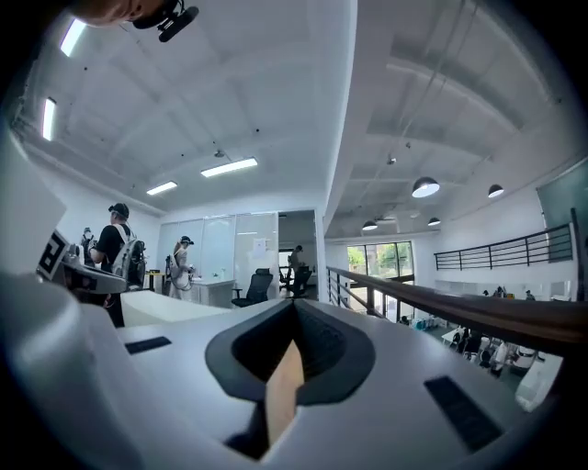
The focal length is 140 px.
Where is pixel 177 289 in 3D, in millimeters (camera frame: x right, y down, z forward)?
(-2114, 1057, 1979)

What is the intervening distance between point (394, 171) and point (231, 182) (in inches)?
183.69

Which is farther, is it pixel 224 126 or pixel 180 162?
pixel 180 162

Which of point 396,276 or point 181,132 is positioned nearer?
point 181,132

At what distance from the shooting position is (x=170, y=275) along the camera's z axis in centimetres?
195.8

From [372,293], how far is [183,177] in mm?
4960

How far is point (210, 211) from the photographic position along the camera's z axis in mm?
3559

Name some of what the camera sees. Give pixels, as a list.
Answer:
- slab (175, 307)

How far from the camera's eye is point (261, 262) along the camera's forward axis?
3065 mm

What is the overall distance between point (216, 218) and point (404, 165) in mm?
5352

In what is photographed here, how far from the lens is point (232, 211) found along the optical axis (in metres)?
3.454

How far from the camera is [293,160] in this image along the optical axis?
3257mm

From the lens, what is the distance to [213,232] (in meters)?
3.403

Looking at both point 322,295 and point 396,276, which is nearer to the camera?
point 322,295

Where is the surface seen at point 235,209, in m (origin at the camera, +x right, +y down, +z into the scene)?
(-1.524, -0.582, 3.454)

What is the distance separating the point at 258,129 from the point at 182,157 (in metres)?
2.245

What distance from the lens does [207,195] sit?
3717 millimetres

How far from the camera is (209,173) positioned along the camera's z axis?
7.762ft
